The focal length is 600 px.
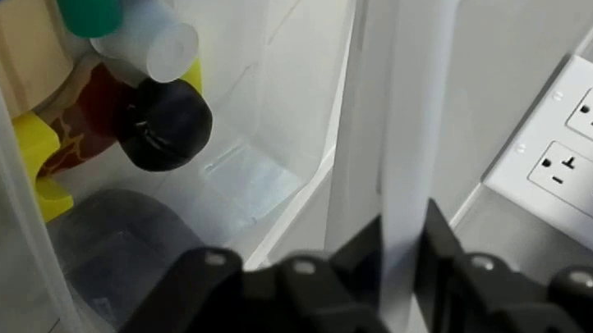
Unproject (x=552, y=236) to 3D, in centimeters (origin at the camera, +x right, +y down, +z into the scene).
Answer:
(16.9, 4.7, 40.1)

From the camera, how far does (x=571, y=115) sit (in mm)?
409

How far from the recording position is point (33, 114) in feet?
1.037

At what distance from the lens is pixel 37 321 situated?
0.459 m

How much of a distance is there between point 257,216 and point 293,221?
0.093 ft

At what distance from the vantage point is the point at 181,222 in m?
0.436

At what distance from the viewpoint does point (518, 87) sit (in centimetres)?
42.7

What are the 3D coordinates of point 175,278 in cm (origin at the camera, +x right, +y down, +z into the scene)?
(-2.4, 2.2, 11.9)

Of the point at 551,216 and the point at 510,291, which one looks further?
the point at 551,216

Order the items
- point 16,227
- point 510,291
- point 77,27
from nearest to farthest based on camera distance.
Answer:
1. point 510,291
2. point 77,27
3. point 16,227

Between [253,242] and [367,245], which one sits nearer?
[367,245]

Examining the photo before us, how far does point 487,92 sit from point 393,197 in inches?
12.49

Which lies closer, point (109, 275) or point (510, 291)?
point (510, 291)

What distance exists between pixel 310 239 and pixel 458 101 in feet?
0.487

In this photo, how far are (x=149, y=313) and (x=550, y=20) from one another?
0.406 m

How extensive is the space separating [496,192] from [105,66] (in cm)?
26.7

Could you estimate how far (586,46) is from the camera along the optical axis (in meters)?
0.420

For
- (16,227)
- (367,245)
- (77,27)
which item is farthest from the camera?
(16,227)

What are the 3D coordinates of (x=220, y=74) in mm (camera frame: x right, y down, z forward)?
(-57, -69, 452)

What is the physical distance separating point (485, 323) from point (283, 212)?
0.354 metres

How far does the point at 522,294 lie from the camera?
0.381 ft

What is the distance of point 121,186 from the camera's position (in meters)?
0.433

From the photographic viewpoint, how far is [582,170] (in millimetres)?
400
